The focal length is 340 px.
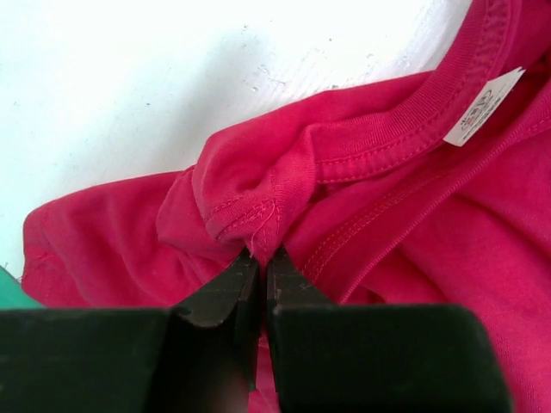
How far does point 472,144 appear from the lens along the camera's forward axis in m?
0.128

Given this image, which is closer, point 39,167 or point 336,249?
point 336,249

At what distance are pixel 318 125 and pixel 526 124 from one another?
76 millimetres

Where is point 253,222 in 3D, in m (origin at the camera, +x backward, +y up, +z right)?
(-0.122, -0.004, -0.009)

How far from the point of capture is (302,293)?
0.284 feet

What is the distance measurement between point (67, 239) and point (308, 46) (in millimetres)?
163

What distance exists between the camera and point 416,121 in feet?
0.445

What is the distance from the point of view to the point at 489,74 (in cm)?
12.0

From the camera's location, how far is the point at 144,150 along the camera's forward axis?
7.27 inches

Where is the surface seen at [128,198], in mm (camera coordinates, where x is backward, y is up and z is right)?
(-178, 7, -79)

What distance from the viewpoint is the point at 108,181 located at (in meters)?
0.193

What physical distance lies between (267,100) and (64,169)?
13.0 centimetres

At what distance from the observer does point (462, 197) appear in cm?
13.6

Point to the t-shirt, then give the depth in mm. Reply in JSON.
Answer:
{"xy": [259, 219], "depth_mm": 122}

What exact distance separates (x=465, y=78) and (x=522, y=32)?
23 millimetres

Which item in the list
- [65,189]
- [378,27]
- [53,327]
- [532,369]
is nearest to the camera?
[53,327]

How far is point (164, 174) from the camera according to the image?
17.8 cm

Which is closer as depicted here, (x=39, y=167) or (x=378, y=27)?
(x=378, y=27)
